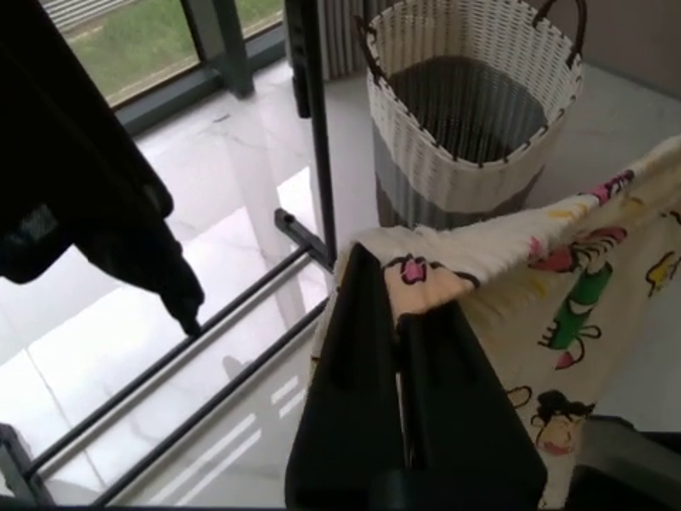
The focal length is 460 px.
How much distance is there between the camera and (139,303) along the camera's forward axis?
103.0 cm

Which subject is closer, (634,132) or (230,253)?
(230,253)

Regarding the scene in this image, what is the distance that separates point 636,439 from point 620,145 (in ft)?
3.12

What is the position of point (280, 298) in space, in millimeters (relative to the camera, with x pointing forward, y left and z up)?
(1031, 133, -96)

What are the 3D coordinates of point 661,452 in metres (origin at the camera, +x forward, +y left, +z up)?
(0.612, -0.431, -0.264)

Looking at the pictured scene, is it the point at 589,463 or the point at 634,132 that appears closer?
the point at 589,463

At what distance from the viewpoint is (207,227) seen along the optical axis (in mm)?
1150

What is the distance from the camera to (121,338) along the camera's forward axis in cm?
98.3

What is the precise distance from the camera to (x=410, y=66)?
1011mm

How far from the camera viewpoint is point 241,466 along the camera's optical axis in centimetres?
83.5

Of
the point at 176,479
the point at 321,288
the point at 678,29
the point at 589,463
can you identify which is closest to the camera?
the point at 589,463

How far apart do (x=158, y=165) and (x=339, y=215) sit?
0.52 m

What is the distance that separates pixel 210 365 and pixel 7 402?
1.292ft

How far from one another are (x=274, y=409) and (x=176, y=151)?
2.586 ft

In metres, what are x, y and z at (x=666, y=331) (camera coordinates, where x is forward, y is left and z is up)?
(0.972, -0.692, -0.162)

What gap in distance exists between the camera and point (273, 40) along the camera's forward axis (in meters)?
1.52

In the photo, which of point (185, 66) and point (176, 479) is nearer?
point (176, 479)

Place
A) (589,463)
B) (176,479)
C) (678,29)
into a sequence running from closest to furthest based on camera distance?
(589,463) < (176,479) < (678,29)

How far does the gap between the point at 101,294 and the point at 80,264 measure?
0.359 ft

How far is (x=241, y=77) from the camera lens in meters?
1.39

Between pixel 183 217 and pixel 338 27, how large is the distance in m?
0.72

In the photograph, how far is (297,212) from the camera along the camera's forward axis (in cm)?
117.3

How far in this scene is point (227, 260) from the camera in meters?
1.09
